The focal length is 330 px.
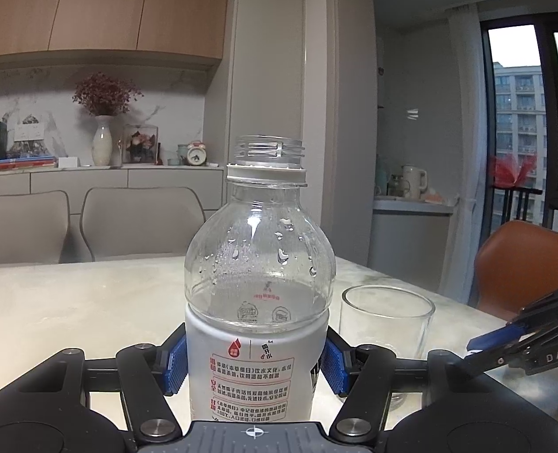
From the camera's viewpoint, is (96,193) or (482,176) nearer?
(96,193)

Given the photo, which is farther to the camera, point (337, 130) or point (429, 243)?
point (429, 243)

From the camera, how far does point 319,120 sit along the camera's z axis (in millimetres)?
1452

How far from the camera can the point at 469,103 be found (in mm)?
1861

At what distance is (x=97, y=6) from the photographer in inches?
42.85

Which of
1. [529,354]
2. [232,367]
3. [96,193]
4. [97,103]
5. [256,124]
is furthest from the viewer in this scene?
[256,124]

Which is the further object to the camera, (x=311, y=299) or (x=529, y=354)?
(x=529, y=354)

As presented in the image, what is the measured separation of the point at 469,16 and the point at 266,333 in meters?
2.62

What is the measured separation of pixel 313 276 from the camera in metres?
0.11

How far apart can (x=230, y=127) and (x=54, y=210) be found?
32.27 inches

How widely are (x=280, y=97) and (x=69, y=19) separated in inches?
42.49

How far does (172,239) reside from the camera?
3.807ft

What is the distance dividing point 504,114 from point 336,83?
1414mm

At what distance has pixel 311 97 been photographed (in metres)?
1.49

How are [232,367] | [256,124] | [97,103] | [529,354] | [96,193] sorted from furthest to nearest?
[256,124], [97,103], [96,193], [529,354], [232,367]

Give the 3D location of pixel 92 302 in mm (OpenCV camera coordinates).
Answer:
(-250, 99, 386)

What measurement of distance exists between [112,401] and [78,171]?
3.884ft

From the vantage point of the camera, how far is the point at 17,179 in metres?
0.98

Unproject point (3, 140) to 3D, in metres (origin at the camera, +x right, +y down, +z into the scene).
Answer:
(-1.292, -0.450, 1.130)

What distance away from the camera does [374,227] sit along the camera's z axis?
5.684 feet

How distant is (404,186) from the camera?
7.437 feet

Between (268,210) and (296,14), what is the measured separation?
1.76 m

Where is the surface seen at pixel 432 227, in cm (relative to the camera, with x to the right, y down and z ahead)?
(100.3, -1.0, 200.8)
